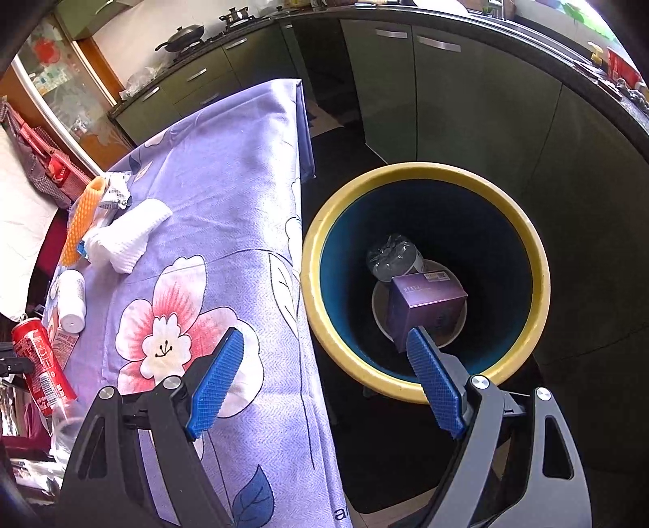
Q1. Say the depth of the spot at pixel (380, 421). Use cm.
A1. approximately 56.7 cm

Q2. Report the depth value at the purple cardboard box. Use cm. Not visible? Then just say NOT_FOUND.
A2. approximately 23.9 cm

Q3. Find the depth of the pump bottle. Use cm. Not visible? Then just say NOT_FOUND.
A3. NOT_FOUND

